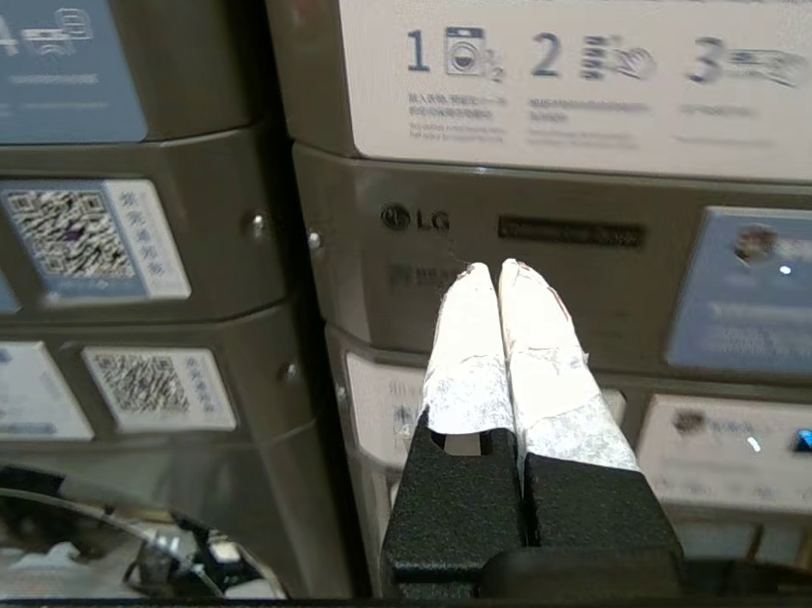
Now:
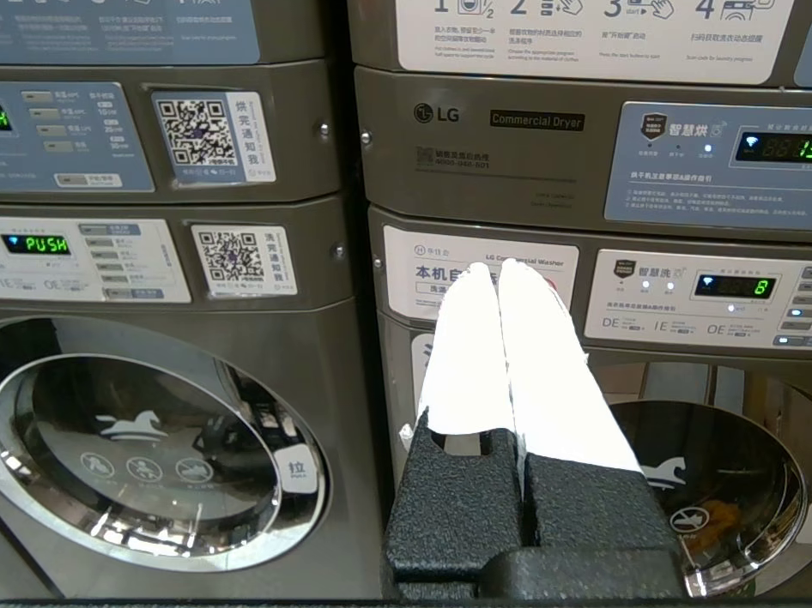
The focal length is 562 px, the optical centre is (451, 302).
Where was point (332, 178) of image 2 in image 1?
[274, 285]
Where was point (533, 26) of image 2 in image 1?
[568, 95]
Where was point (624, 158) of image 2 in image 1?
[702, 285]
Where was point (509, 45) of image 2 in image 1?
[529, 122]
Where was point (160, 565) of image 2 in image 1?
out of view
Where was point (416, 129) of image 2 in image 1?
[386, 238]
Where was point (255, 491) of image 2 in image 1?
out of view
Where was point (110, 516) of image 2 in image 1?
out of view
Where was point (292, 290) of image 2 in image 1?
[229, 422]
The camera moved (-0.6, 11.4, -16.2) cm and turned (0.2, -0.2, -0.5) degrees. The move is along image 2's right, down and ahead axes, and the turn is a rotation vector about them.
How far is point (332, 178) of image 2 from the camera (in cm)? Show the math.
In image 1: (274, 285)
Lens distortion: small
Without the rotation = (274, 285) rotated by (-0.2, 0.2, 0.5) degrees = (276, 285)
Disparity in y = 285 - 178 = 107 px
Pixels from centre = 285 - 302 = -17 px
Depth = (focal length * move down - pixels from centre * move ahead) / disparity = (562 * 11.4 - (-17) * (-16.2)) / 107 = (6406.8 - 275.4) / 107 = 6131.4 / 107 = 57.3 cm
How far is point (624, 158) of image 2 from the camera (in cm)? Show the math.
In image 1: (702, 285)
Lens distortion: small
Without the rotation = (702, 285) rotated by (-0.2, 0.2, 0.5) degrees = (704, 289)
Disparity in y = 289 - 158 = 131 px
Pixels from centre = 289 - 302 = -13 px
Depth = (focal length * move down - pixels from centre * move ahead) / disparity = (562 * 11.4 - (-13) * (-16.2)) / 131 = (6406.8 - 210.6) / 131 = 6196.2 / 131 = 47.3 cm
